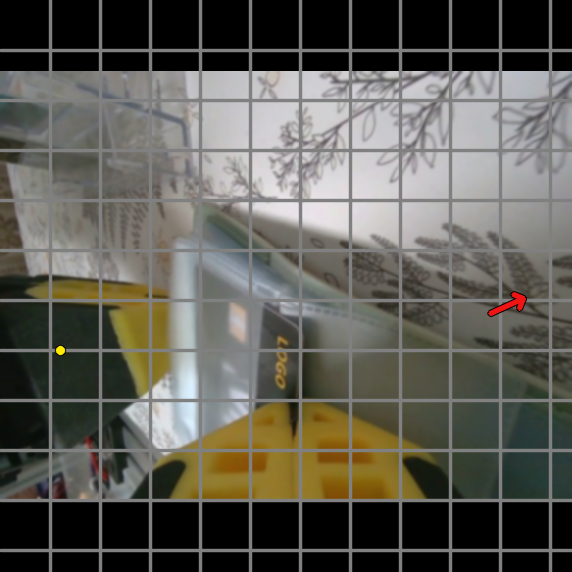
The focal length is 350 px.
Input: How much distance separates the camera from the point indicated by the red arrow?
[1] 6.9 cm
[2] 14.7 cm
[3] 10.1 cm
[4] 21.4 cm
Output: [1]
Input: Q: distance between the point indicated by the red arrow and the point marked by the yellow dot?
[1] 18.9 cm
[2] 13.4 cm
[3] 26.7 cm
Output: [2]
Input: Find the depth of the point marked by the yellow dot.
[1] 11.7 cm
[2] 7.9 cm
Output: [1]
